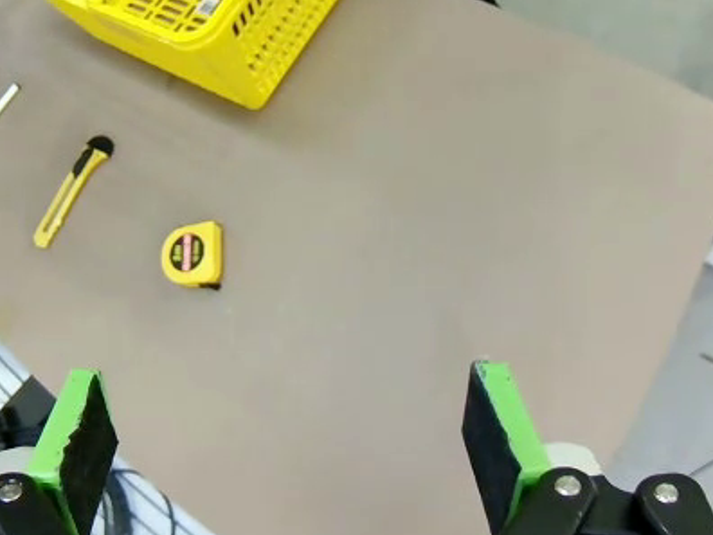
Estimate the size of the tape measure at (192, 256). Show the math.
True size ≈ 5.8 cm
Opposite edges: (192, 226), (192, 285)
Apparent size = 285 − 226 = 59 px
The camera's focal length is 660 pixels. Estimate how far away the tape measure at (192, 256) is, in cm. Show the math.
Depth = focal length × true size ÷ apparent size = 660 × 5.8 ÷ 59 = 64.9 cm
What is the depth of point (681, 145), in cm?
56.0
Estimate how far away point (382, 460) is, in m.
0.522
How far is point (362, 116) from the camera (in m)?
0.660
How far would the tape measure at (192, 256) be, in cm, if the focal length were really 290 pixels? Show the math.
Depth = focal length × true size ÷ apparent size = 290 × 5.8 ÷ 59 = 28.5 cm
